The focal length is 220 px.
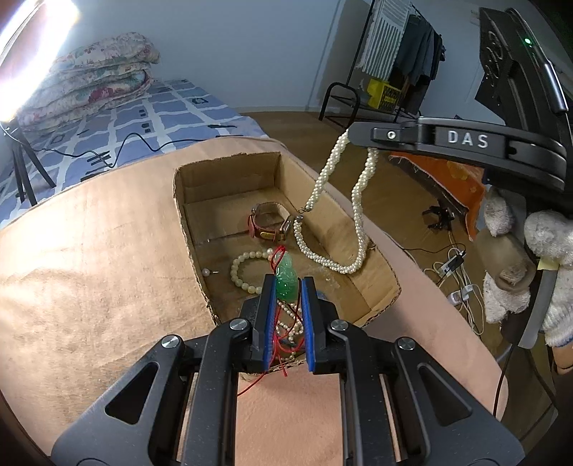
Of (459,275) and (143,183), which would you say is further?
(459,275)

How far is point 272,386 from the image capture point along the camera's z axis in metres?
0.16

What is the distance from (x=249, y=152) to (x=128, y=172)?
0.24 meters

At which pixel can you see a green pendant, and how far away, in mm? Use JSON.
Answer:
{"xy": [285, 278], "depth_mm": 118}

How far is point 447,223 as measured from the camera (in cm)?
95.1

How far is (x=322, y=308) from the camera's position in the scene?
91 mm

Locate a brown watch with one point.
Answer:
(268, 226)

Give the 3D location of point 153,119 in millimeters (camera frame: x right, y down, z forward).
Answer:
(-414, -331, 530)

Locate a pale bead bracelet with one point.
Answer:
[239,274]

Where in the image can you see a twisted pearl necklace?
(359, 218)

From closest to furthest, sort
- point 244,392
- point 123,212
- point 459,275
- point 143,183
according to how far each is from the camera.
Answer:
1. point 244,392
2. point 123,212
3. point 143,183
4. point 459,275

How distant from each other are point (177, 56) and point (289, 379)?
157.0 centimetres

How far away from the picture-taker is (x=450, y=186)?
1142 millimetres

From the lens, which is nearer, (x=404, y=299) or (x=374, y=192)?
(x=404, y=299)

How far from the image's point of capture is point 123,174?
0.31m

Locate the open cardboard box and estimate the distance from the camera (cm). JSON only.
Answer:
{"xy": [229, 172], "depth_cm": 30.8}

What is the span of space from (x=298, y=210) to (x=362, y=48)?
172.3 cm

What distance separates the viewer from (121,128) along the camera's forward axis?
473mm

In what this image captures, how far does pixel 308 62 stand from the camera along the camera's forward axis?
1.50 meters

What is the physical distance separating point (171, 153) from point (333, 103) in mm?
2019

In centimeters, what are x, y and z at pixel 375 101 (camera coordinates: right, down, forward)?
(79.7, -113.5, 165.9)

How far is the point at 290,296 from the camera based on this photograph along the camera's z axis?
0.389ft
